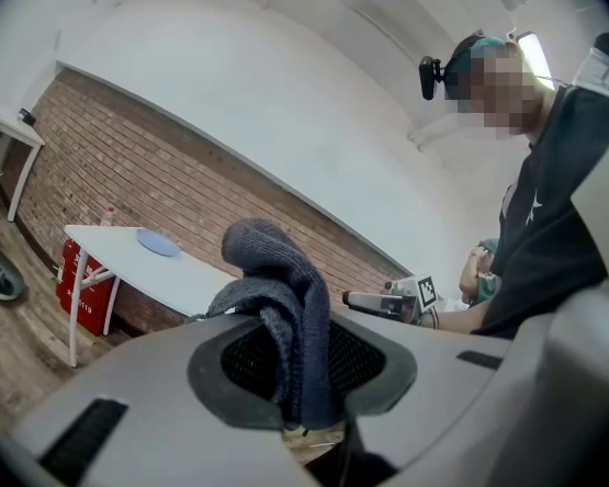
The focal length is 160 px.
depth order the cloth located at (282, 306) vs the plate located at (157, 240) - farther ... plate
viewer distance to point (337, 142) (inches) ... 44.4
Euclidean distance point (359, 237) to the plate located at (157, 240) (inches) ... 53.9
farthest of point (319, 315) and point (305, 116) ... point (305, 116)
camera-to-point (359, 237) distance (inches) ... 51.3
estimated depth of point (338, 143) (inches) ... 44.6
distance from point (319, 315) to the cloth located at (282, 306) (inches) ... 0.8
